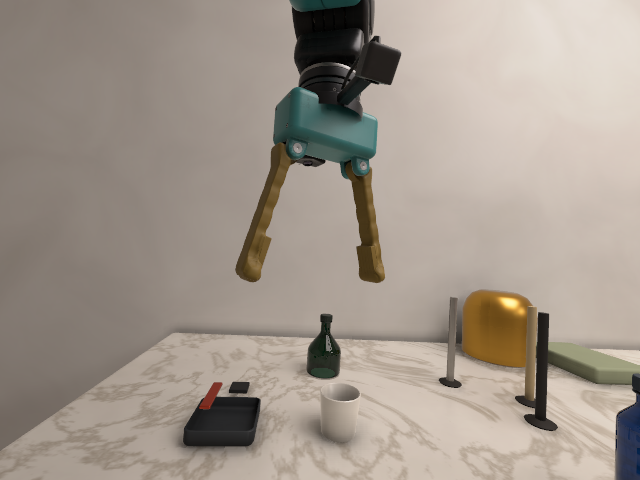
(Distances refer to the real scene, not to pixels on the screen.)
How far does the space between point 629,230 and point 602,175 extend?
0.223m

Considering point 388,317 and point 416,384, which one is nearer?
point 416,384

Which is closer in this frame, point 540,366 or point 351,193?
point 540,366

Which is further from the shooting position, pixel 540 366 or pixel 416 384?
pixel 416 384

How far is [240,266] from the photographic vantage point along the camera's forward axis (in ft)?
0.805

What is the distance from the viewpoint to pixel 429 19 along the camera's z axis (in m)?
1.022

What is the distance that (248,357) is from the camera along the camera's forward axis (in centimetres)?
72.6

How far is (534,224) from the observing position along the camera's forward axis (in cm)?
103.0

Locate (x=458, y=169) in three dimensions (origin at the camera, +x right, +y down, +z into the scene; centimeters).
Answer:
(47.9, -24.4, 101.1)

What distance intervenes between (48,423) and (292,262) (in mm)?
634

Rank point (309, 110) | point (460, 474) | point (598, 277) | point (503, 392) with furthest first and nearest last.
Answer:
point (598, 277) > point (503, 392) > point (460, 474) > point (309, 110)

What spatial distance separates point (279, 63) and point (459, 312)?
102.7 cm

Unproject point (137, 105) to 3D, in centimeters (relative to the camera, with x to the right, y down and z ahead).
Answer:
(-57.3, -42.2, 91.8)

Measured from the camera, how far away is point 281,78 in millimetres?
965

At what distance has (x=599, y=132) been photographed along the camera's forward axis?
3.505 feet

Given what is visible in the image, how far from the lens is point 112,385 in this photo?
0.543m

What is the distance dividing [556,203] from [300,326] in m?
0.997

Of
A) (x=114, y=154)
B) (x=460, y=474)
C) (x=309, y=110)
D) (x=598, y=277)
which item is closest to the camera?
(x=309, y=110)

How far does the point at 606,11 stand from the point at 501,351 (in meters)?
1.325

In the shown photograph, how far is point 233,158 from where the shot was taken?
940 millimetres

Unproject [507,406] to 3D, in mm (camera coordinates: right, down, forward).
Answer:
(359, 319, 561)

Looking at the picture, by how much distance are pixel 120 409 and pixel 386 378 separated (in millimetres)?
505

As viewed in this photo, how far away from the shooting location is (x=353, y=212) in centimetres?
97.0
